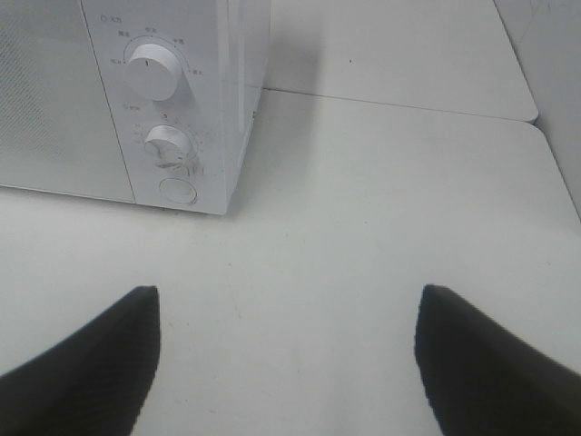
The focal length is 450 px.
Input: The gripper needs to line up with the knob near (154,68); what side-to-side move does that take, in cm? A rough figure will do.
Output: Left 9 cm.
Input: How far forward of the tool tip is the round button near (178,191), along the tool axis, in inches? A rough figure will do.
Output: 12 in.
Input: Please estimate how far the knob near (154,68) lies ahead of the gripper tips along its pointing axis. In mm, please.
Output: 227 mm.
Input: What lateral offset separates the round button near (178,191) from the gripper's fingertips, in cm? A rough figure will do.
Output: Left 10 cm.
